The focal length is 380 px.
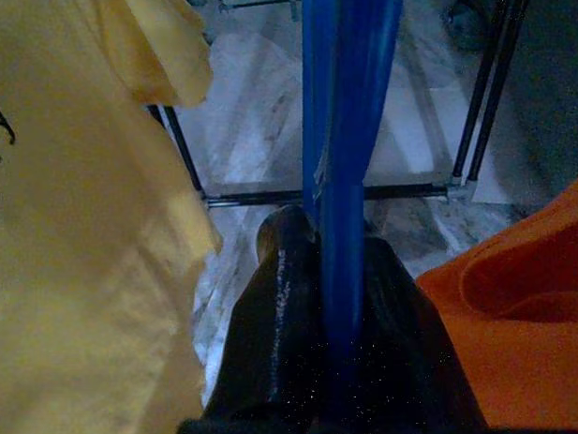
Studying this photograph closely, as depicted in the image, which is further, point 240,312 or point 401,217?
point 401,217

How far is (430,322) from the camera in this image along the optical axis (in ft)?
0.205

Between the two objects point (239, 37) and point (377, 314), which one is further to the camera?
point (239, 37)

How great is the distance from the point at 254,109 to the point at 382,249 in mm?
931

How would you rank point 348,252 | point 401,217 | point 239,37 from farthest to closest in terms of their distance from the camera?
1. point 239,37
2. point 401,217
3. point 348,252

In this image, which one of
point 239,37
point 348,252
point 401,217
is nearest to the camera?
point 348,252

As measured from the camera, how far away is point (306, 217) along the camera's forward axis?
0.267 feet

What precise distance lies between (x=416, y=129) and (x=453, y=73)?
18.0 centimetres

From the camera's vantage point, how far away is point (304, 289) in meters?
0.064

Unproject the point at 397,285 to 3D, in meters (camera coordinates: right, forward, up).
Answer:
(0.019, 0.066, -0.012)

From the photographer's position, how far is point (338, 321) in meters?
0.063

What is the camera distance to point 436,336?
0.199 ft

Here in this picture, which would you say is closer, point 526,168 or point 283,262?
point 283,262

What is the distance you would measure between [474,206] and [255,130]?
0.528 m

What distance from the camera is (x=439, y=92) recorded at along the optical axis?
2.907ft

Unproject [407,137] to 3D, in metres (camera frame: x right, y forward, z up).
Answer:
(0.268, 0.858, 0.180)

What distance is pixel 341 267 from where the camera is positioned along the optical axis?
0.061 meters

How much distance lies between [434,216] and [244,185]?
0.426m

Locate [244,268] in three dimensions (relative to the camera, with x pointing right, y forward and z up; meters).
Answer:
(-0.095, 0.823, -0.112)

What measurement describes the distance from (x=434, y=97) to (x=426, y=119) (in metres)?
0.064

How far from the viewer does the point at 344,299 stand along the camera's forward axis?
0.204 ft

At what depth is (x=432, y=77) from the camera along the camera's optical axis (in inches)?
35.47
